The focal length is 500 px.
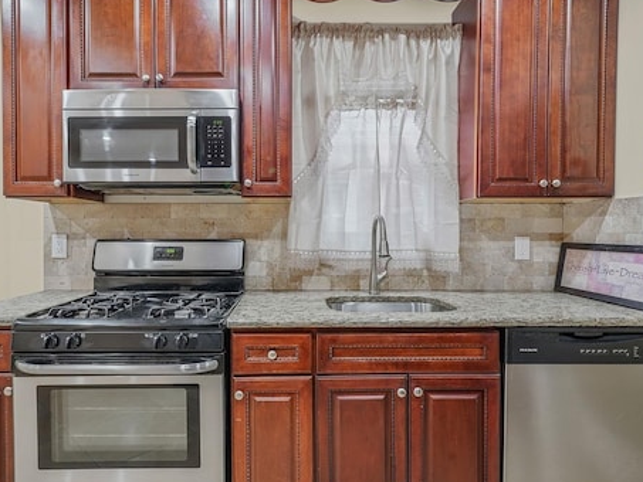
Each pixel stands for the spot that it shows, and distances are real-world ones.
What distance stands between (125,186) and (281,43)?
36.2 inches

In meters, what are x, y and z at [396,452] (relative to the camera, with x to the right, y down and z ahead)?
(0.27, 0.78, 1.87)

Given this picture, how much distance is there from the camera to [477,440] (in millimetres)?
1874

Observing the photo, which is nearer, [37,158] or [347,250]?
[37,158]

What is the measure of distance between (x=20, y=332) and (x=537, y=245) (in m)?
2.36

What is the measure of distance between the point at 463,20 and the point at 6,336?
7.86 ft

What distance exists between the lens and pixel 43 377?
68.8 inches

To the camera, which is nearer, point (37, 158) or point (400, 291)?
point (37, 158)

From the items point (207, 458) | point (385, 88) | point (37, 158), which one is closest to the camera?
point (207, 458)

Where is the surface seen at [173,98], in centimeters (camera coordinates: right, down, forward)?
(-62, -60, 206)

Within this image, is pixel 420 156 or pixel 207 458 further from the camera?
pixel 420 156

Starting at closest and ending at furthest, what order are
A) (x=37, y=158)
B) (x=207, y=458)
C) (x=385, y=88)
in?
(x=207, y=458)
(x=37, y=158)
(x=385, y=88)

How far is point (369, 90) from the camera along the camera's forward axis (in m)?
2.49

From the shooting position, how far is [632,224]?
212 centimetres

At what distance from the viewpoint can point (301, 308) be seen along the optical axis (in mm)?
2040

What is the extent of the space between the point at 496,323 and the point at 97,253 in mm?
1863

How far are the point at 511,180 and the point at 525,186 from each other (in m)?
0.07

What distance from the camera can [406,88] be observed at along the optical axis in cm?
250

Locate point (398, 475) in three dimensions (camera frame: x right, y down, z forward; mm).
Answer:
(280, 866, 1869)

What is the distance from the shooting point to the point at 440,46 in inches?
98.0

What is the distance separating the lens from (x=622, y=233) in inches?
85.8

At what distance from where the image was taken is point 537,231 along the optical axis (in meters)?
2.60

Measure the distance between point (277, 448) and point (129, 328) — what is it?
694 millimetres
